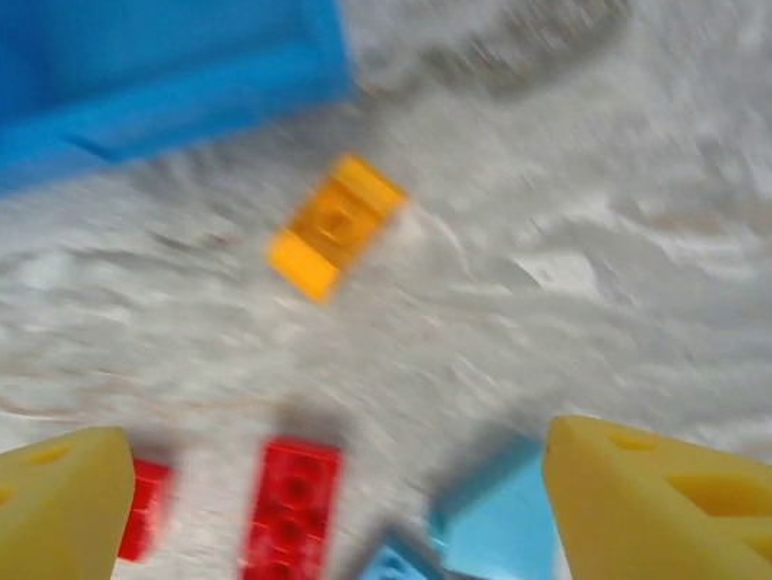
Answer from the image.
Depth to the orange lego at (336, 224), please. approx. 0.232 m
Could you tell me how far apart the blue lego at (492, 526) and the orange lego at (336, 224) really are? approx. 0.126 m
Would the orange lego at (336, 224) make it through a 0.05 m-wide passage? yes
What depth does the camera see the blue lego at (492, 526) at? approx. 0.198 m
